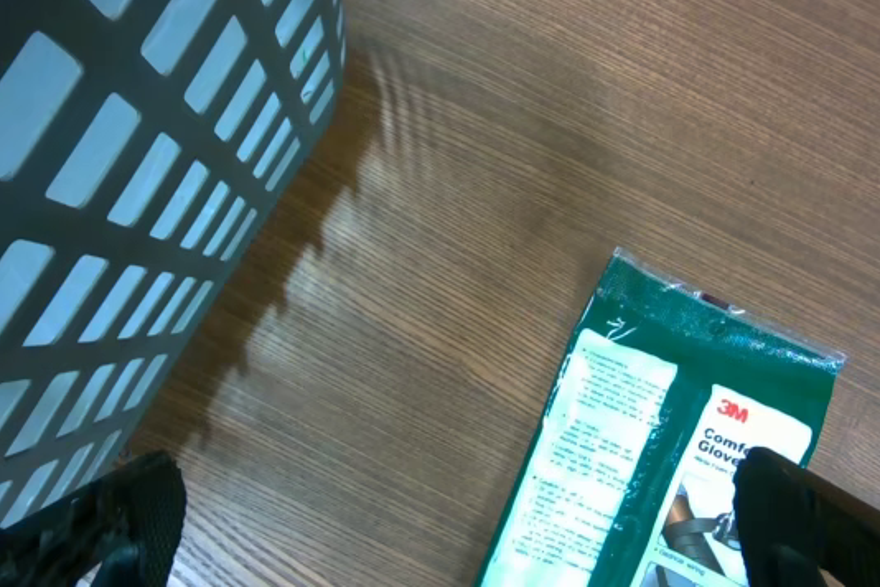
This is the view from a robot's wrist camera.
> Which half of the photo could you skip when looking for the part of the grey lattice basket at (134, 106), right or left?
right
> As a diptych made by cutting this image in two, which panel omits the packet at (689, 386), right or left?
left
